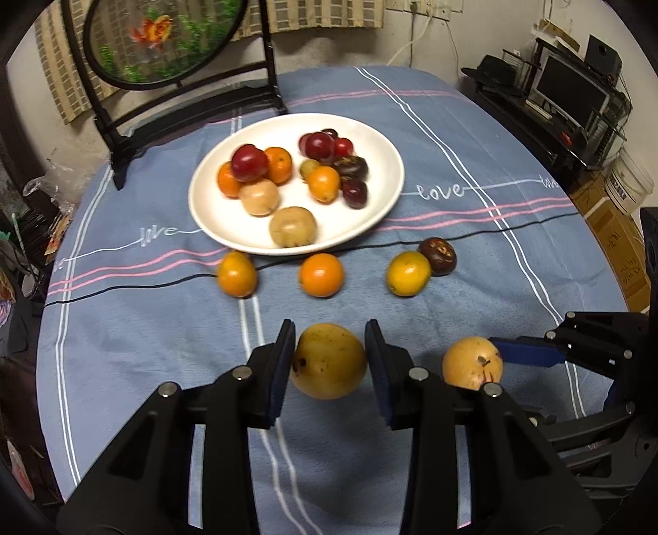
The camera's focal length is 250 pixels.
Find a yellow-orange fruit. Give the pixel, then the depth in cm.
[408, 273], 20.3 centimetres
At which pixel can you see a dark brown fruit, and how far away, in cm?
[438, 255], 22.1 centimetres
Where in the image do you see a plain yellow fruit, and how far from the camera (in cm)?
[329, 360], 10.3 centimetres
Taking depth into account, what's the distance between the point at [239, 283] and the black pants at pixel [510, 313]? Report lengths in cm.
No black pants in view, so I can't say.
How far is the point at [395, 214] from where the picture was taken? Report lengths in cm.
The depth is 27.3 centimetres.
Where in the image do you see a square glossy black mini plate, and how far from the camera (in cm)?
I can't answer that: there isn't a square glossy black mini plate in the photo.
